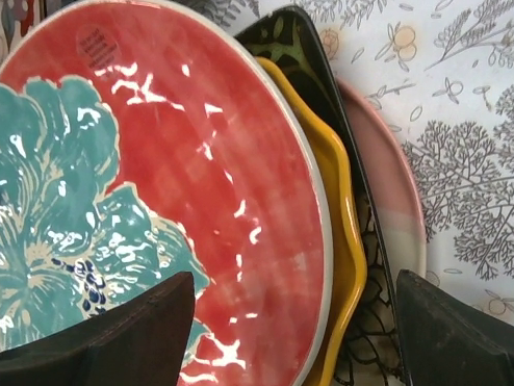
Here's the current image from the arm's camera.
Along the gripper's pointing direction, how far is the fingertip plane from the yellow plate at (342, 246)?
16 millimetres
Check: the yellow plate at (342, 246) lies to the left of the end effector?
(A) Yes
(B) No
B
